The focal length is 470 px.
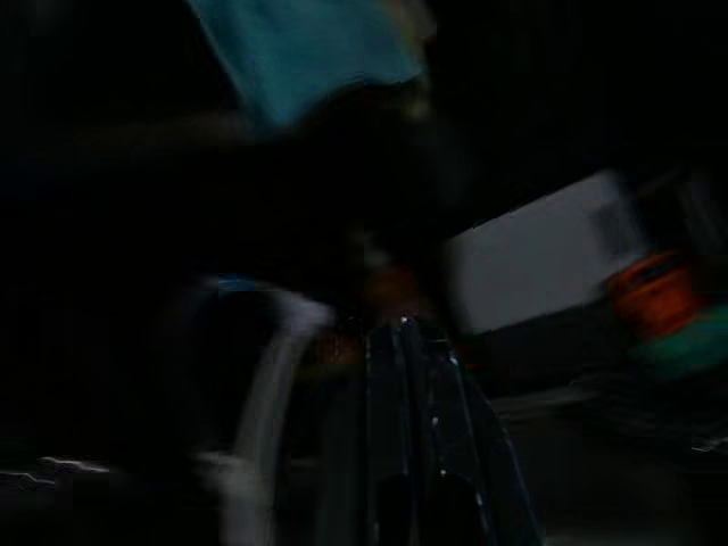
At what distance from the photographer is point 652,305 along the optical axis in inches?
19.80

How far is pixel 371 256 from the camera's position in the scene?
0.875 meters

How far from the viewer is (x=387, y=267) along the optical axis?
0.873 meters

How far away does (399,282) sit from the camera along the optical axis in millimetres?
849

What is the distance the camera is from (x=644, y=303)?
1.663 ft

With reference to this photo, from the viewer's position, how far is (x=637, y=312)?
0.514 meters

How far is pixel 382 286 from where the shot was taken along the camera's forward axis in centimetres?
85.9
